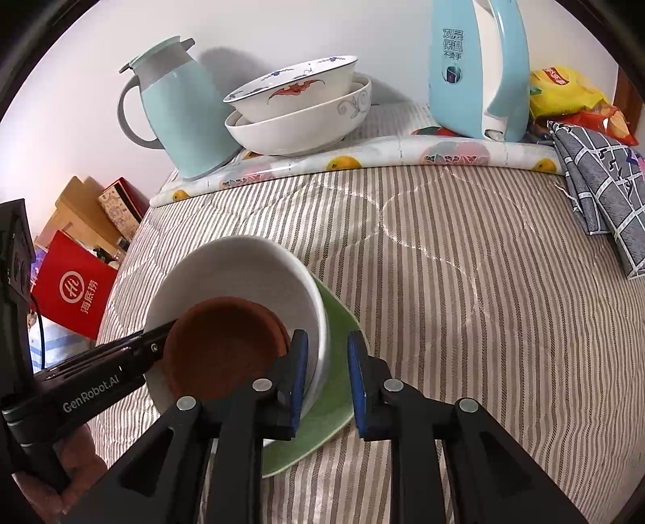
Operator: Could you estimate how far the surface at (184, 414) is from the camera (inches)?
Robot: It's about 2.3 inches away.
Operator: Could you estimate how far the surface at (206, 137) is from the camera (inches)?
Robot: It's about 11.5 inches away.
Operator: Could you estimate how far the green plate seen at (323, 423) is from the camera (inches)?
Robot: It's about 4.5 inches away.
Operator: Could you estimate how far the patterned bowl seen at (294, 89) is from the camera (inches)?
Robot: It's about 7.6 inches away.
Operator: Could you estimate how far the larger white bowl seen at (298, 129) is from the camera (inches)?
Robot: It's about 8.6 inches away.
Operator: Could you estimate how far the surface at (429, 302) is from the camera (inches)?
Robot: It's about 6.7 inches away.
